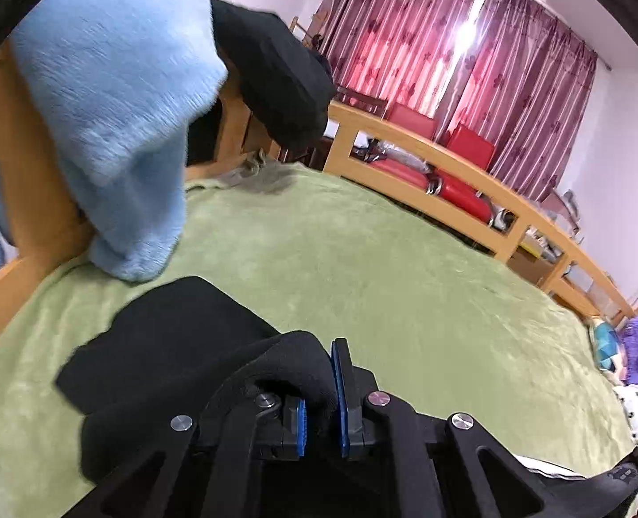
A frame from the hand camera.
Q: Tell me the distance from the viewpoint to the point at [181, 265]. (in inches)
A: Maybe 14.6 in.
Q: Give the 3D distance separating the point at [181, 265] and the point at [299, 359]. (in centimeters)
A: About 33.9 cm.
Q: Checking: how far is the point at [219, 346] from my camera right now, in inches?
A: It's roughly 10.6 in from the lens.
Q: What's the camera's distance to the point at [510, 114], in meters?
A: The depth is 1.539 m.
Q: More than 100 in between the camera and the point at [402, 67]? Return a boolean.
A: false
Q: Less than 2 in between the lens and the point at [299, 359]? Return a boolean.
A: false
